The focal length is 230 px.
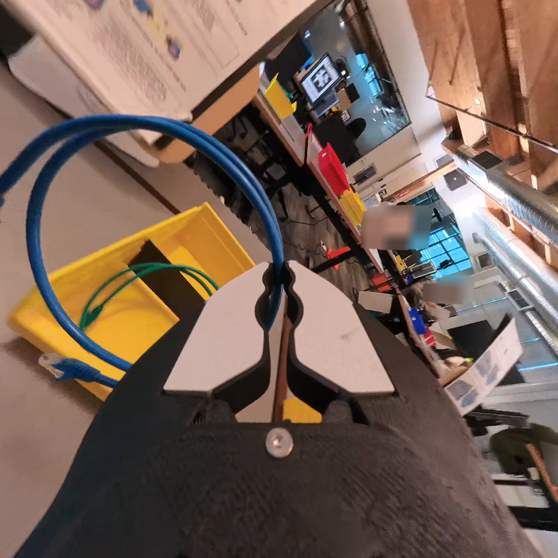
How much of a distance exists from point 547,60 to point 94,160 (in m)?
5.092

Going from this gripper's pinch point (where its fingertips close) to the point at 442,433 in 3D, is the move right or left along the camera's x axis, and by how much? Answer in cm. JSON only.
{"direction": "right", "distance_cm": 3.8}

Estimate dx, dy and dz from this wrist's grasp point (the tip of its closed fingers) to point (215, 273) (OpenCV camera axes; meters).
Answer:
(-0.133, -0.003, 0.346)

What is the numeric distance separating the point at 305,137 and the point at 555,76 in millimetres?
3665

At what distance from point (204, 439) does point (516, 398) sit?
23.790 feet

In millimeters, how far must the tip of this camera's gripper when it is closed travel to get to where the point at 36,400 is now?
296

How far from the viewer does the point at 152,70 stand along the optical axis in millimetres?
346

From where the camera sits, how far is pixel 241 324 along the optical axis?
0.279ft

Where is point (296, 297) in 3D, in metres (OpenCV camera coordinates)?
(0.007, 0.008, 0.099)

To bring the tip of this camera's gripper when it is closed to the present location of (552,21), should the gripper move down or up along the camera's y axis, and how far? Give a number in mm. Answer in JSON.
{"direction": "up", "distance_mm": 2974}

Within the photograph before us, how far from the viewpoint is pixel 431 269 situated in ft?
10.965

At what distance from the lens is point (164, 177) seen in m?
0.513

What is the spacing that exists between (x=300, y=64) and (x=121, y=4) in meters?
2.480

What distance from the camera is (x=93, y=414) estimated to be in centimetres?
26.8

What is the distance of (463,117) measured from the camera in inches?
194.38

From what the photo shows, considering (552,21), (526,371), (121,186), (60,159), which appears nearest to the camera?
(60,159)

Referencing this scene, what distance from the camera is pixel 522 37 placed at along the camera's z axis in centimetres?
284.1

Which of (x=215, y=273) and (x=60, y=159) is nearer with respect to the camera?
(x=60, y=159)

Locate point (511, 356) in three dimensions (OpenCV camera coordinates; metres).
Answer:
(0.860, 0.286, 0.868)

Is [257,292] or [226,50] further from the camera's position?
[226,50]

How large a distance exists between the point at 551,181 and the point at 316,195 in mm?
4651

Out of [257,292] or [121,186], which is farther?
[121,186]

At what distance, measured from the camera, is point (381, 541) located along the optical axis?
1.50 inches

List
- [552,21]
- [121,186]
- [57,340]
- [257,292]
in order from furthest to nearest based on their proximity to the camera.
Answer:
[552,21]
[121,186]
[57,340]
[257,292]

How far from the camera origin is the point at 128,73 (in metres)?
0.340

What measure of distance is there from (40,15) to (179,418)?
521 millimetres

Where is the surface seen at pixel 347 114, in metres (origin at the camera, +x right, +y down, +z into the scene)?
(1.329, -3.178, 4.527)
